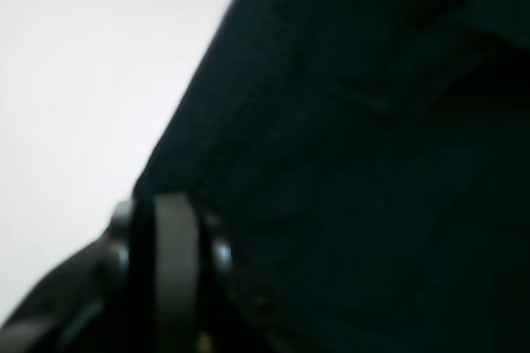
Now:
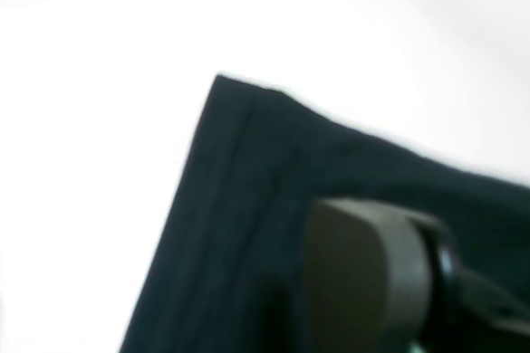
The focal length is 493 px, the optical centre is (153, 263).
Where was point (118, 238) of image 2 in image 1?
out of view
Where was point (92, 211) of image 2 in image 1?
out of view
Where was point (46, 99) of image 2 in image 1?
out of view
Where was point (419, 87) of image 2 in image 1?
out of view
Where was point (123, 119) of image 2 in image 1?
out of view
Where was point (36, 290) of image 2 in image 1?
out of view
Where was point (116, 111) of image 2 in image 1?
out of view
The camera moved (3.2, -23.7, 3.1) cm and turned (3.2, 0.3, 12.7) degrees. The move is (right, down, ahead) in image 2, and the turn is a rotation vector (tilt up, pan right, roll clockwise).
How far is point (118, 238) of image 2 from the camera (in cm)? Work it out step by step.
Same point in image 1: out of view, so can't triangulate
Estimated depth: about 16.0 cm
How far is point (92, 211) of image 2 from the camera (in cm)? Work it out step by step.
Same point in image 1: out of view, so can't triangulate
Estimated depth: about 16.3 cm
